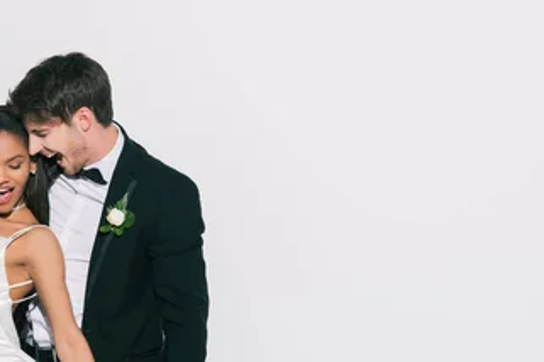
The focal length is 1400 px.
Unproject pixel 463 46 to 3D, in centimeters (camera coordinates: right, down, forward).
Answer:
(67, -47, 493)

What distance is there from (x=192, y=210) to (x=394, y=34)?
1.42 metres

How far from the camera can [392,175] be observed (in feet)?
16.1

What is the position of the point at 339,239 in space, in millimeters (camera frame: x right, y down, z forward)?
(237, 205, 4923)

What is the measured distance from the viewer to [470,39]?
4.92 metres

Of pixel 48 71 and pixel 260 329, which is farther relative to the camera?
pixel 260 329

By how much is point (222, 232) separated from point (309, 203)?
1.04 ft

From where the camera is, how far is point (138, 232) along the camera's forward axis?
3.73 metres

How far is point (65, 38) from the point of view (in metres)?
4.69

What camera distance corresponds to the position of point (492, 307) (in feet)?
16.5

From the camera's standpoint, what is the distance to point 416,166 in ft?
16.2

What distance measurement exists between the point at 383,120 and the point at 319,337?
80cm

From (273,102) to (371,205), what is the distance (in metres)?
0.50

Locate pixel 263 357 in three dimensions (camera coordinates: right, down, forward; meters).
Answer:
(-0.03, 0.63, 4.97)

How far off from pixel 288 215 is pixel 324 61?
0.55 meters

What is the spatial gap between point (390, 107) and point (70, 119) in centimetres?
162

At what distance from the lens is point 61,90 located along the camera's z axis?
3.56 metres

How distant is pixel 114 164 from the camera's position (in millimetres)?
3731

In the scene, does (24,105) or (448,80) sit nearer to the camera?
(24,105)

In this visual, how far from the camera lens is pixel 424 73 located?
492cm

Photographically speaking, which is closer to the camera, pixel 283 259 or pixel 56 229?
pixel 56 229
